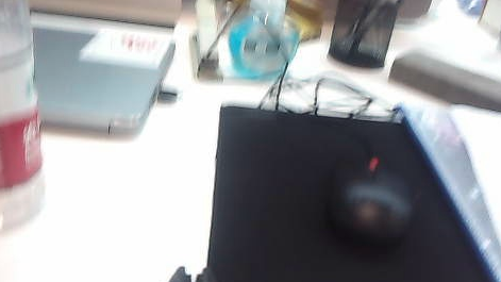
[request] What gripper opening do I need for the mouse (m)? Answer in a sentence.
[reply] It measures about 0.059 m.
[request] Who is nearer to the camera, the laptop at (100, 69) or the pen holder? Tell me briefly.
[reply] the laptop
[request] Find the depth of the mouse. Report lengths in m. Answer in a sentence.
[reply] It's about 0.348 m away.
